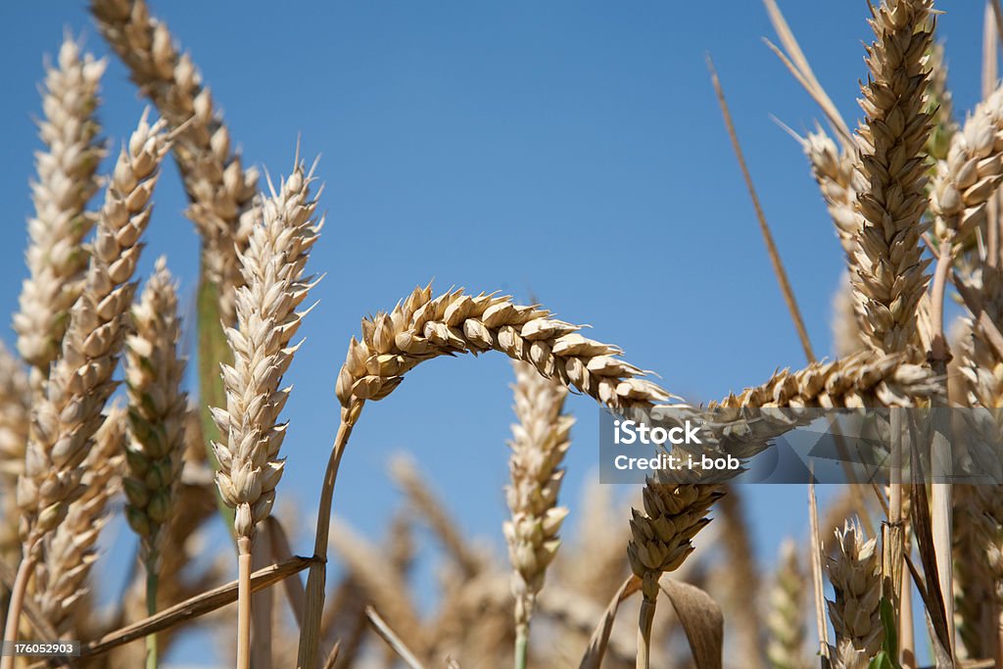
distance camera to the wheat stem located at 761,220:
33.4cm
